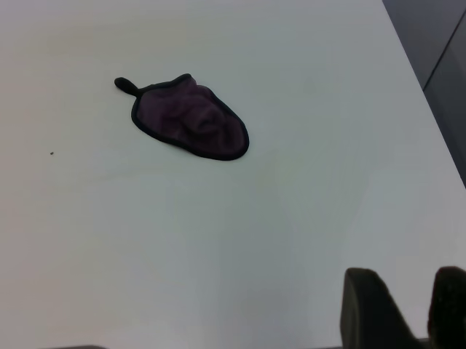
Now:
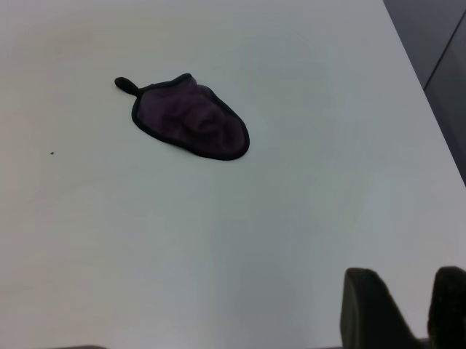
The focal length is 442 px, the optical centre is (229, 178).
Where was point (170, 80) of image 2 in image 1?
[170, 80]
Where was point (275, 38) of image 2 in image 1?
[275, 39]
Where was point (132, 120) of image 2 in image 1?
[132, 120]
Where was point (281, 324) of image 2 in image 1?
[280, 324]
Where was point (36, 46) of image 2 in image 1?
[35, 47]
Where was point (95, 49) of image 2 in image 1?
[94, 49]
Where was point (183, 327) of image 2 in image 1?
[183, 327]
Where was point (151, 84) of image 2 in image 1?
[151, 85]
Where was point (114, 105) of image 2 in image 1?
[114, 106]
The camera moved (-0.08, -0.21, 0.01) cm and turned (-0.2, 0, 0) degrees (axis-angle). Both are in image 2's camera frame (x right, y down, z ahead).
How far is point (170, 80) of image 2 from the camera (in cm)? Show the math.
Match in image 1: (170, 80)
Lens distortion: small
With the camera's turn undone = (170, 80) rotated by (0.2, 0, 0) degrees = (170, 78)
Parallax in y = 78 − 80 = -2 px, too small to triangulate
Depth ≈ 65.7 cm
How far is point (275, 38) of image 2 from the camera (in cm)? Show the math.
Match in image 1: (275, 39)
Lens distortion: small
With the camera's turn undone = (275, 39) rotated by (0.2, 0, 0) degrees = (275, 37)
Parallax in y = 37 − 38 = -1 px, too small to triangulate
Depth ≈ 71.6 cm
